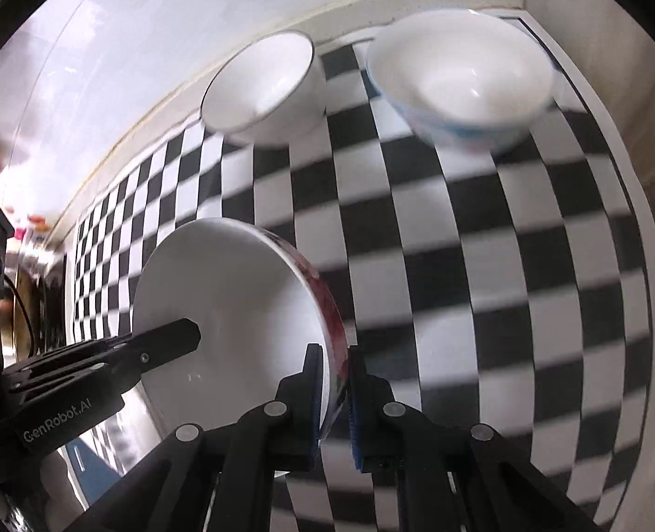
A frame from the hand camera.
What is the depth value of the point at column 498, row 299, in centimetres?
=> Its depth is about 15.7 centimetres.
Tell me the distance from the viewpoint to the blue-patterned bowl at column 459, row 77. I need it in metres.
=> About 0.180 metres from the camera.
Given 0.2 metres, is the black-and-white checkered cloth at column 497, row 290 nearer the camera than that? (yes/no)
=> yes
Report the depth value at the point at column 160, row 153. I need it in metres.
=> Somewhere near 0.336 metres.
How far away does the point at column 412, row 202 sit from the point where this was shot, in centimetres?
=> 18.8 centimetres, roughly.
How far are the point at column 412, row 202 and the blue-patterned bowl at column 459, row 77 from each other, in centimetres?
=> Somewhere around 12.4 centimetres.
